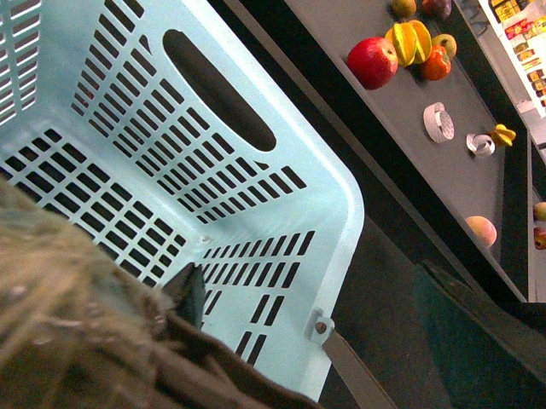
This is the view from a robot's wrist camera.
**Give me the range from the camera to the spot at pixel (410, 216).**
In this image, the depth of the spot at pixel (410, 216) is roughly 57.9 cm.

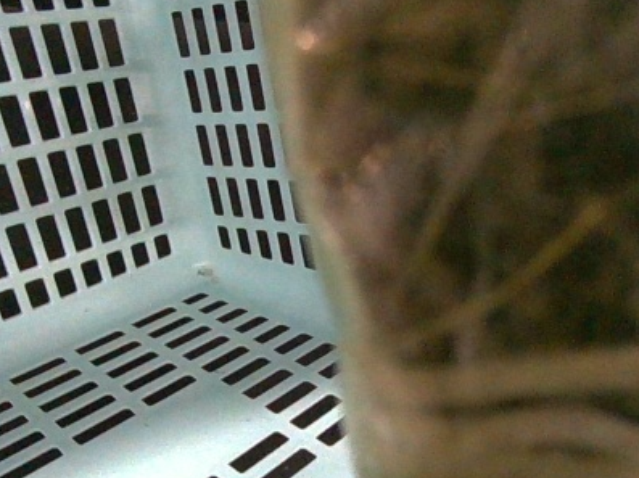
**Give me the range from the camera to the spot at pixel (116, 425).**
In this image, the depth of the spot at pixel (116, 425) is roughly 26.2 cm.

